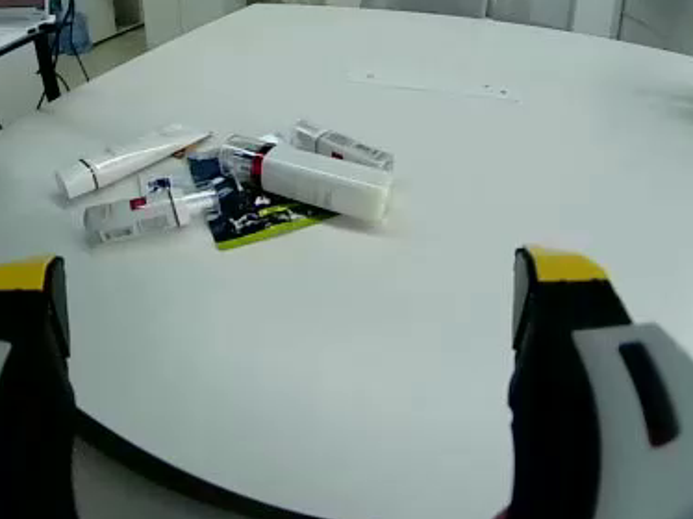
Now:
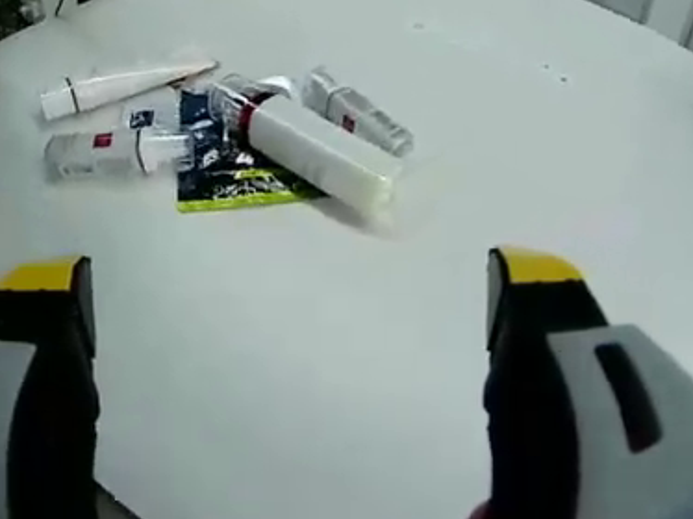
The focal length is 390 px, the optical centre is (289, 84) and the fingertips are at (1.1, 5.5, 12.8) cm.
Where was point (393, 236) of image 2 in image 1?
[399, 234]
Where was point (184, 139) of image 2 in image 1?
[209, 193]
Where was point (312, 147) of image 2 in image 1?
[319, 178]
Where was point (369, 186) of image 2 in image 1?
[373, 197]
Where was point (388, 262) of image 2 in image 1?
[400, 256]
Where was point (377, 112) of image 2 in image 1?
[358, 144]
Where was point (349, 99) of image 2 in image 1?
[333, 139]
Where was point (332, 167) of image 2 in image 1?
[339, 190]
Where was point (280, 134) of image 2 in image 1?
[289, 174]
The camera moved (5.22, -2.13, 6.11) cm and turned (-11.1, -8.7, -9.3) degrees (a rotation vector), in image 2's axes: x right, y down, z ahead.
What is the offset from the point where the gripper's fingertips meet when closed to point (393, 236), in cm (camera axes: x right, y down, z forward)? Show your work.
In image 1: (399, 234)
Lens distortion: significant, but it mostly cancels in the depth
Without the rotation = (399, 234) rotated by (11.1, 8.7, 9.3) degrees = (437, 178)
Disparity in y = 178 - 236 = -58 px
Pixels from centre = 178 - 84 = 94 px
Depth = (focal length * move down - pixels from centre * move ahead) / disparity = (390 * (-2.13) - 94 * 6.11) / (-58) = (-830.7 - 574.34) / (-58) = -1405.04 / (-58) = 24.2 cm
Right of the camera ≈ 7.0 cm
Down from the camera ≈ 10.2 cm
From the fingertips = (right, down, depth) - fingertips = (7.0, 10.2, 24.2) - (1.1, 5.5, 12.8) = (5.9, 4.7, 11.4) cm
Would the fingertips close on that exact spot? no
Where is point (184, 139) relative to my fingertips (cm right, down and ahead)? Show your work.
In image 1: (209, 193)
Lens distortion: small
Without the rotation = (209, 193) rotated by (11.1, 8.7, 9.3) degrees = (261, 105)
Disparity in x = 261 - 184 = 77 px
Pixels from centre = 261 - 289 = -28 px
Depth = (focal length * move right - pixels from centre * move ahead) / disparity = (390 * 5.22 - (-28) * 6.11) / 77 = (2035.8 - (-171.08)) / 77 = 2206.88 / 77 = 28.7 cm
Right of the camera ≈ -8.0 cm
Down from the camera ≈ 4.2 cm
From the fingertips = (right, down, depth) - fingertips = (-8.0, 4.2, 28.7) - (1.1, 5.5, 12.8) = (-9.1, -1.3, 15.9) cm
Would the fingertips close on that exact spot? no
